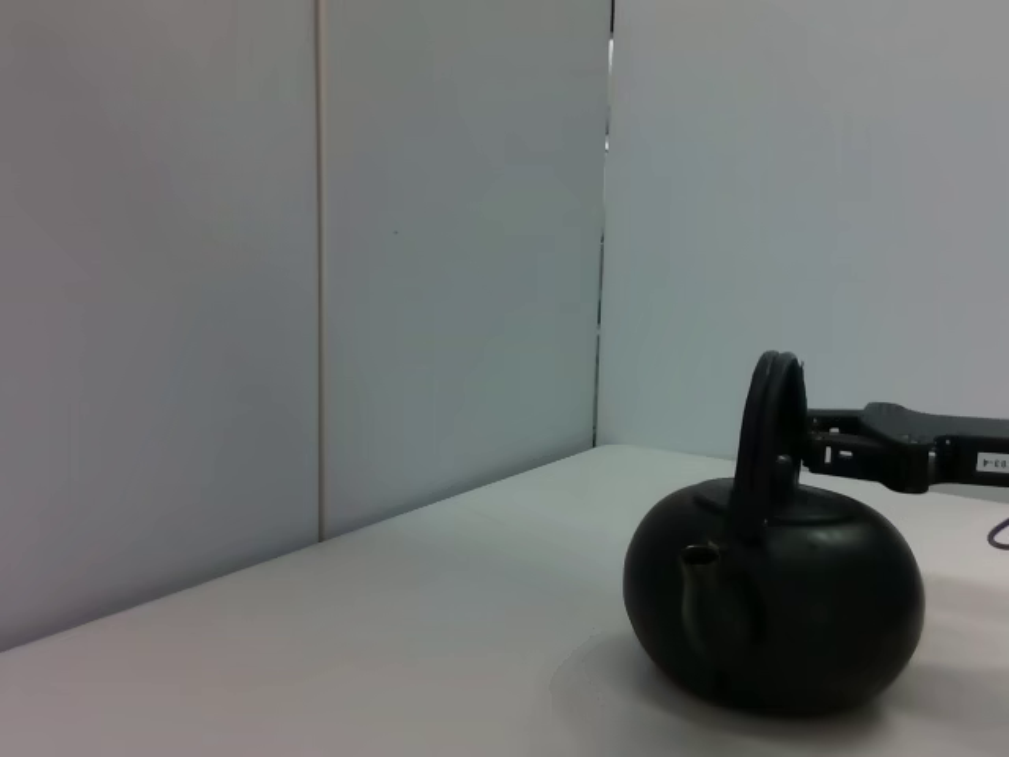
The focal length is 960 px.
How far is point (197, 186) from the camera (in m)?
0.543
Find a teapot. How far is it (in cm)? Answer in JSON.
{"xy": [771, 617], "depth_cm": 39.6}
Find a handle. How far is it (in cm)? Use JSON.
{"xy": [768, 425], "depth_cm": 41.1}
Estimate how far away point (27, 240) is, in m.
0.467
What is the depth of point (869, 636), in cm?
40.1
